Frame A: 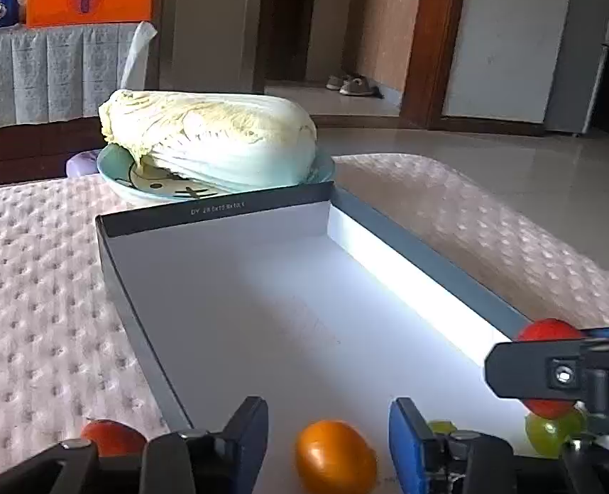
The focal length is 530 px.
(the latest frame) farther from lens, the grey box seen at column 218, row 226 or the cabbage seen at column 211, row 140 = the cabbage
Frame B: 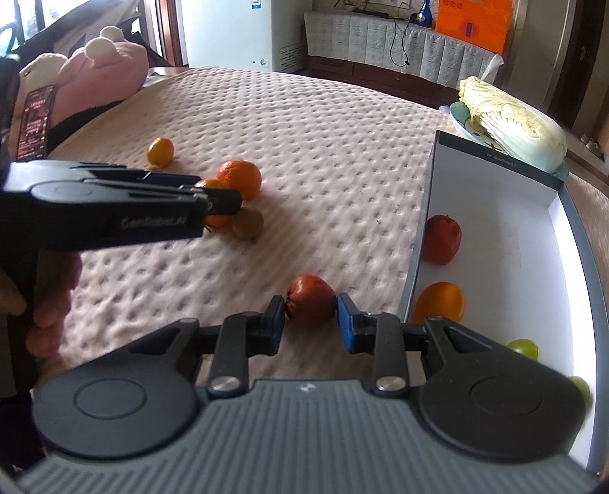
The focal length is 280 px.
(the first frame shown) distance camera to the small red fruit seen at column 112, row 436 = 7.2 inches
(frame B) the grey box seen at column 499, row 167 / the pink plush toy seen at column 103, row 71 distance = 24.8 inches
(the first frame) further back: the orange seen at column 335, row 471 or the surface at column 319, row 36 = the surface at column 319, row 36
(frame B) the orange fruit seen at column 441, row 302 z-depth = 5.7 inches
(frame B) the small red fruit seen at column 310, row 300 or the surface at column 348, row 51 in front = the small red fruit seen at column 310, row 300
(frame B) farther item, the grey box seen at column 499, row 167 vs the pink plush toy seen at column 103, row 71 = the pink plush toy
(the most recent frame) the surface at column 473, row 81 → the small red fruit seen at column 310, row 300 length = 16.5 inches
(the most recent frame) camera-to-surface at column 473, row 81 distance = 13.2 inches
